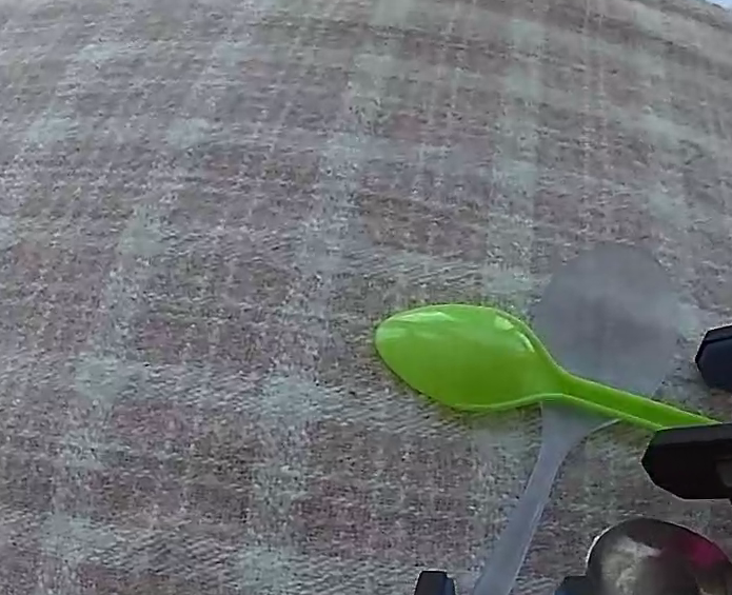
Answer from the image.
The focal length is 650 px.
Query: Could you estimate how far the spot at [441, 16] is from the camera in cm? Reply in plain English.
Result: The spot at [441, 16] lies at roughly 22.1 centimetres from the camera.
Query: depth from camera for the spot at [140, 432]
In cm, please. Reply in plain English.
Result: The range from the camera to the spot at [140, 432] is 14.1 centimetres.
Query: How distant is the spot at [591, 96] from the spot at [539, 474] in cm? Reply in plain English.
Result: Taking depth into account, the spot at [539, 474] and the spot at [591, 96] are 13.3 centimetres apart.
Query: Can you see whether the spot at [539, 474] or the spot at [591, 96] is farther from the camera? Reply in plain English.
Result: In this photo, of the spot at [539, 474] and the spot at [591, 96], the more distant one is the spot at [591, 96].
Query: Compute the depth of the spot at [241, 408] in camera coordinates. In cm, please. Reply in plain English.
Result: The photo places the spot at [241, 408] at a depth of 14.5 centimetres.
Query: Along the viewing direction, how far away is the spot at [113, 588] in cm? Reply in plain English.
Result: The spot at [113, 588] lies at roughly 12.3 centimetres from the camera.
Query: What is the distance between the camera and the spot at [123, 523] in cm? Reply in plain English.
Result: In camera coordinates, the spot at [123, 523] has a depth of 13.0 centimetres.
